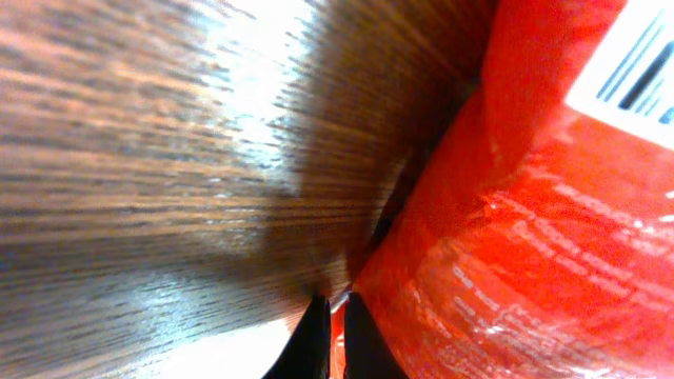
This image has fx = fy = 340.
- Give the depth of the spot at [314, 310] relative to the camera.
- about 8.0 cm
